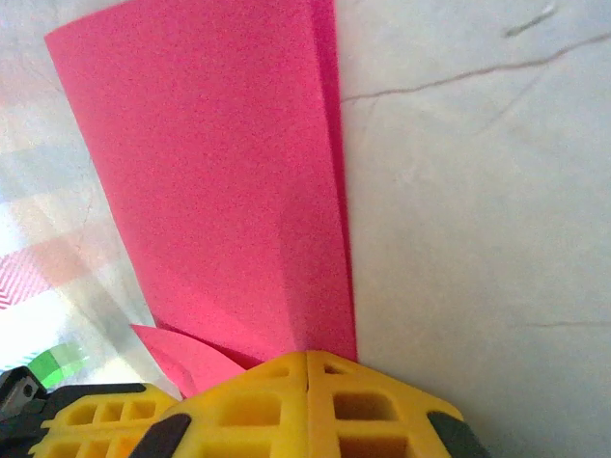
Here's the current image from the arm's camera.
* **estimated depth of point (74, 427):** 151 millimeters
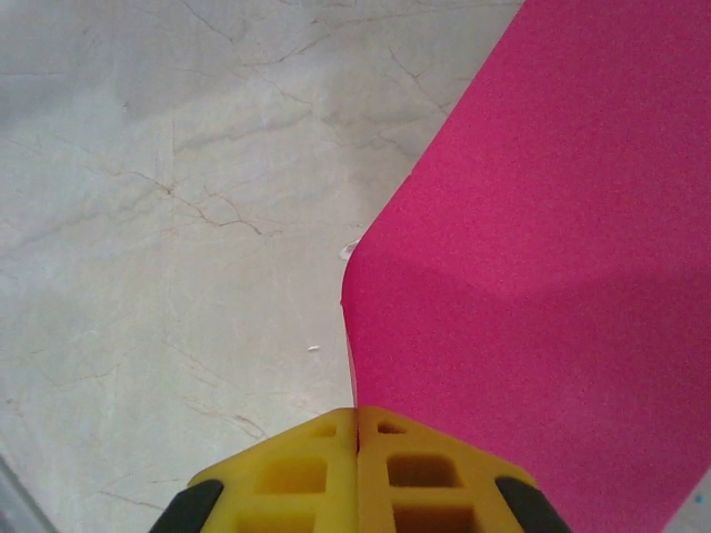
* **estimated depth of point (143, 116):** 196 millimeters
